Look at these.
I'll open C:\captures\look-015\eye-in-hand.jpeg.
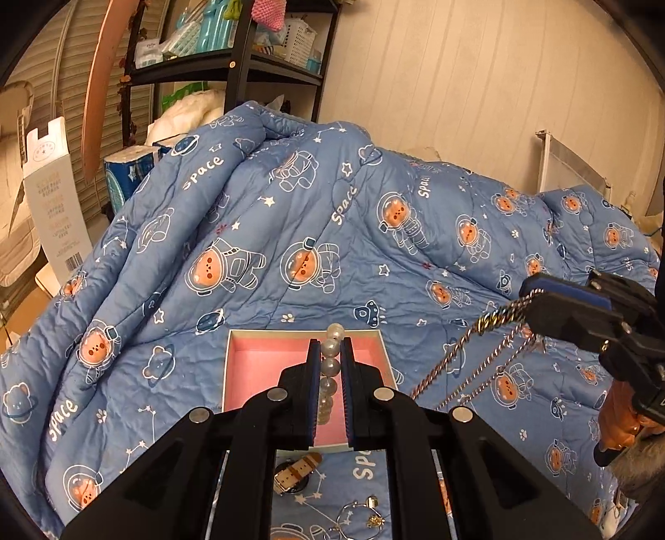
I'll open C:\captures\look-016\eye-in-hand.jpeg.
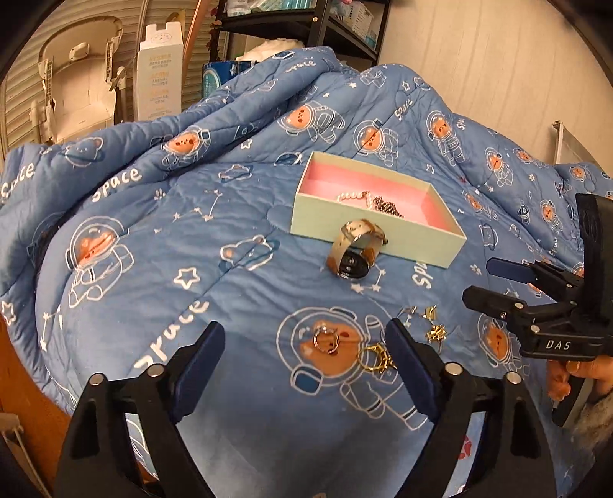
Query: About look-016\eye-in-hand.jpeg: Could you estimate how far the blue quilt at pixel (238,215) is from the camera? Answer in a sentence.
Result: The depth of the blue quilt at pixel (238,215) is 10.0 inches.
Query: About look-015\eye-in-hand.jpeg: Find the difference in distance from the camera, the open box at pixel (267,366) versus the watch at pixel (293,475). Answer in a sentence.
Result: Relative to the watch at pixel (293,475), the open box at pixel (267,366) is further back by 5.5 inches.
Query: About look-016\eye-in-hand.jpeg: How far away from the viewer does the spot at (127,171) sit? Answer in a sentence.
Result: The camera is separated from the spot at (127,171) by 8.7 inches.
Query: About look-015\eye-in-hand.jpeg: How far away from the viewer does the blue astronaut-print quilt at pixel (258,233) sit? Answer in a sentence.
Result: The range from the camera to the blue astronaut-print quilt at pixel (258,233) is 12.9 inches.
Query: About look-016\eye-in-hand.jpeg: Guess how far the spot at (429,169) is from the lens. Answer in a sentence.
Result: The spot at (429,169) has a depth from the camera of 17.6 inches.
